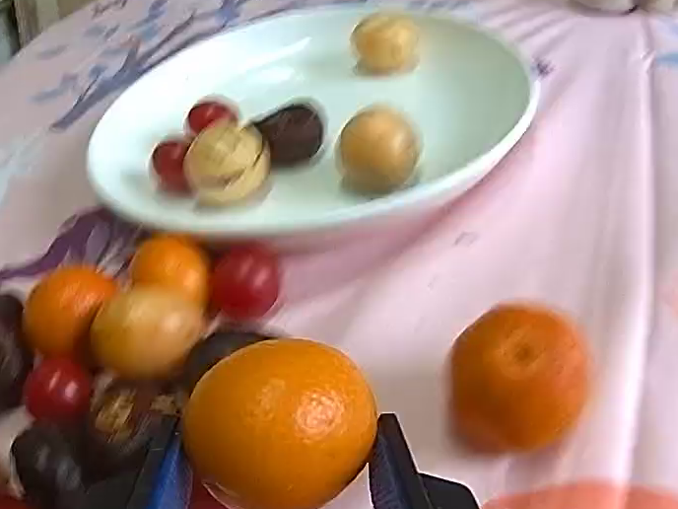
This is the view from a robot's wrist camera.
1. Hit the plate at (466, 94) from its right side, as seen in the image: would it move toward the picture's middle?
yes
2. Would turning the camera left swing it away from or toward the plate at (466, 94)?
away from
